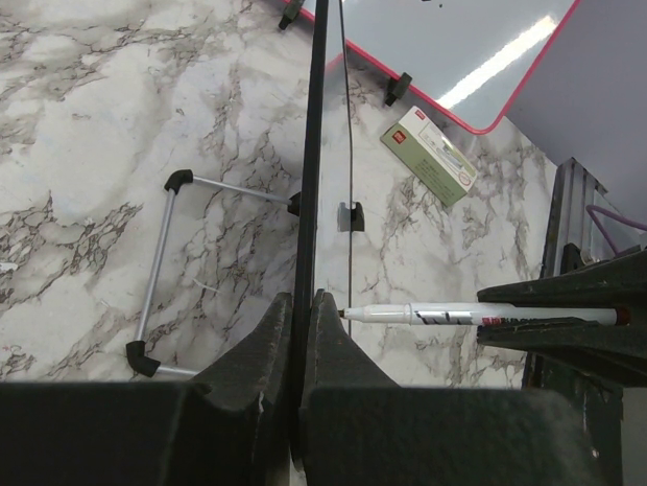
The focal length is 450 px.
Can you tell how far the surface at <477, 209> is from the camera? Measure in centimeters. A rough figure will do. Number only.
55
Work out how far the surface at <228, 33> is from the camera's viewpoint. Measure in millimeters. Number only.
464
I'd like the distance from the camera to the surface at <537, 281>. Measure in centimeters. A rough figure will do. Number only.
19
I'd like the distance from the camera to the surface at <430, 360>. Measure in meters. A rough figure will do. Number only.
0.40
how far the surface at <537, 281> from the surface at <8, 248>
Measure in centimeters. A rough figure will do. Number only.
29
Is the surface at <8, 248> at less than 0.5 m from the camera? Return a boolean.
True
